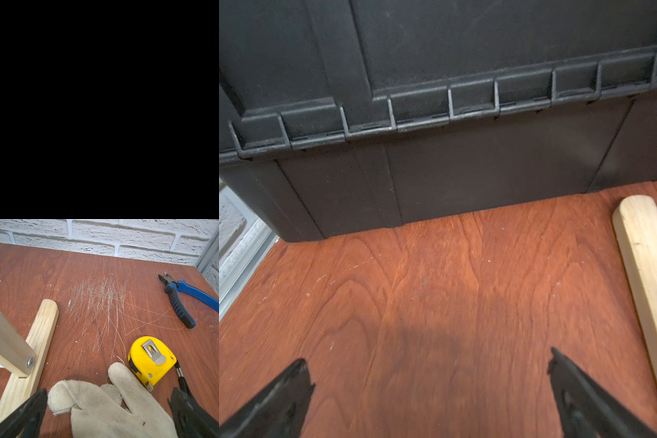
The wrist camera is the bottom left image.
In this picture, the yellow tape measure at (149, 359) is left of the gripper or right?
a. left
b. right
b
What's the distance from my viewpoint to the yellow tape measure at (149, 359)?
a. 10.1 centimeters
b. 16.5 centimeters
b
